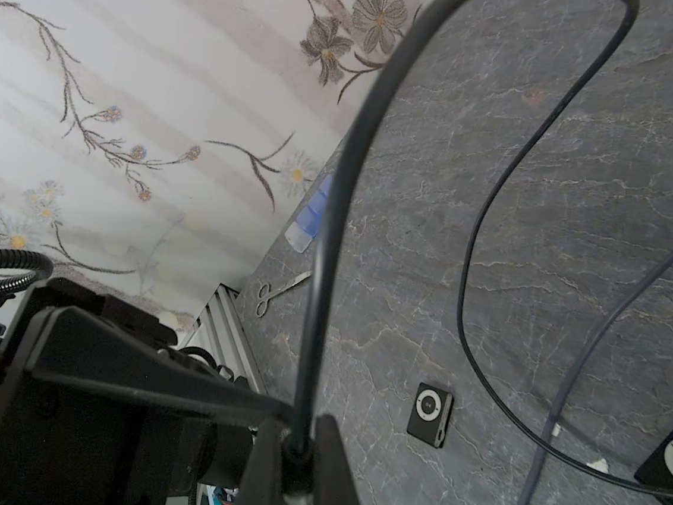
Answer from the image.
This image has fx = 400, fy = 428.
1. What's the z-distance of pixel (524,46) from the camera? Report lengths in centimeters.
46.0
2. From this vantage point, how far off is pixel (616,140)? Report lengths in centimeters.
35.0
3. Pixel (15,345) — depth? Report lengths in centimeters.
11.5
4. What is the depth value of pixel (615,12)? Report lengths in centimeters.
39.7
